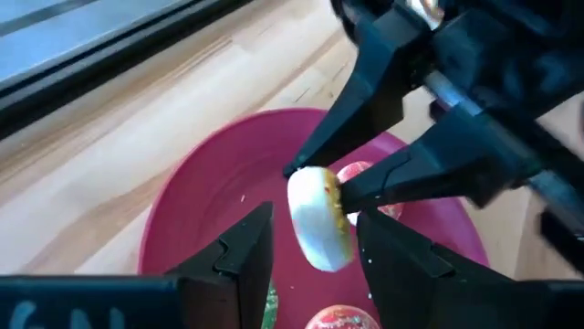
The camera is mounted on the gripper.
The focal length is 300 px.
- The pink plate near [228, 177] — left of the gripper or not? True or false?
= true
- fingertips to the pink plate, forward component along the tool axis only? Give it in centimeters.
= 8.0
